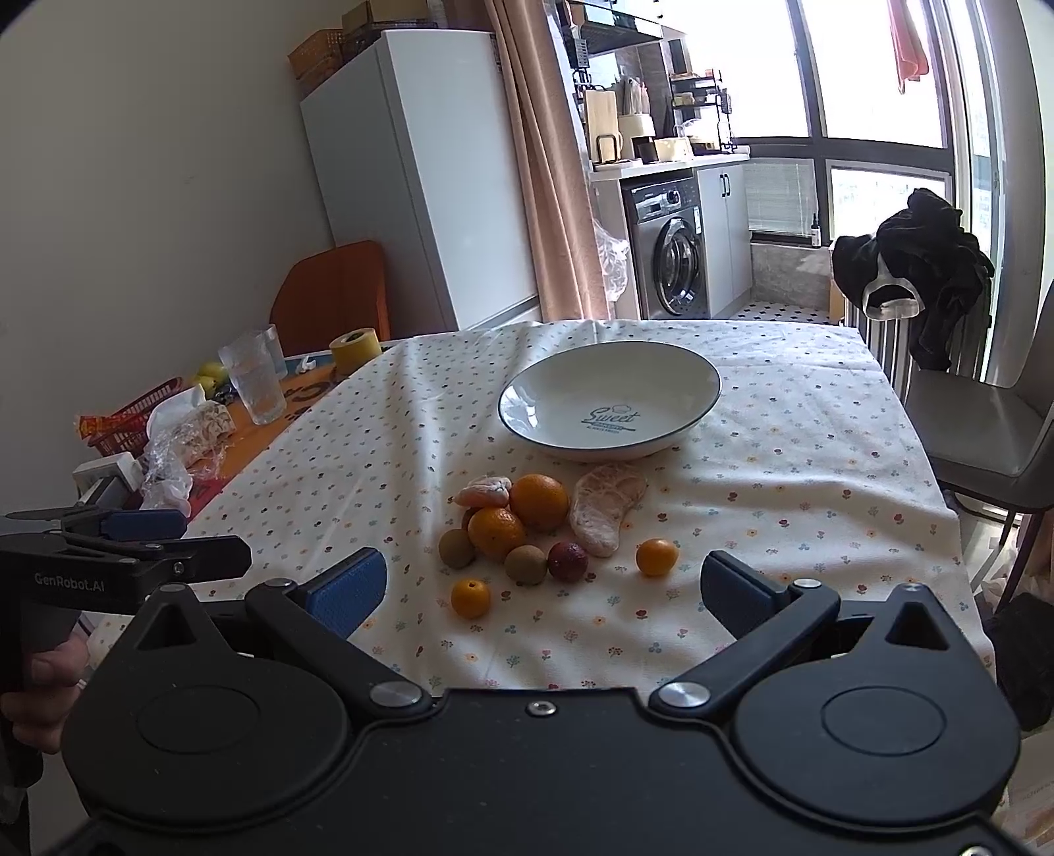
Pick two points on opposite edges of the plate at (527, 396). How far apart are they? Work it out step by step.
True size ≈ 19.6 cm
Edge pixels: (498, 412), (721, 391)
Apparent size = √((721 - 498)² + (412 - 391)²) = 224 px
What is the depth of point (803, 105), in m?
1.95
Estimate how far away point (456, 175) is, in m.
1.11
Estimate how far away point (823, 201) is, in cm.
217.8
